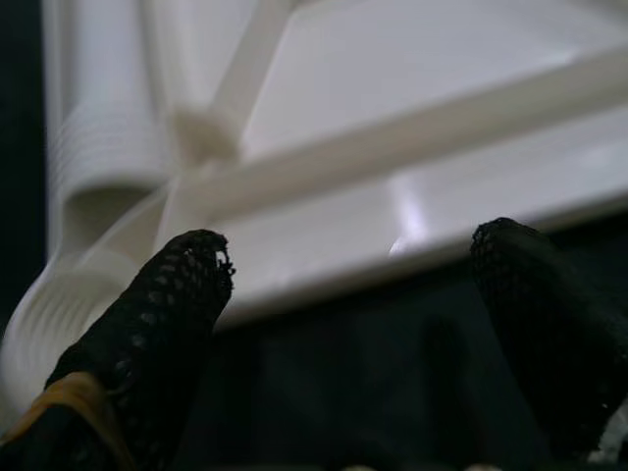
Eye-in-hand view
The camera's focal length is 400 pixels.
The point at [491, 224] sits 4 in from the camera.
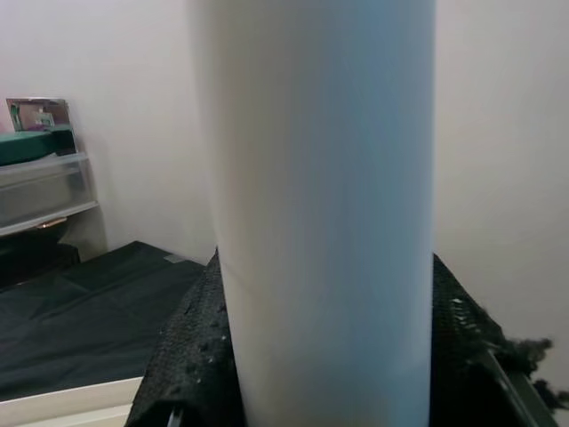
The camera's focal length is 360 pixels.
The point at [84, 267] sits 35 in from the camera.
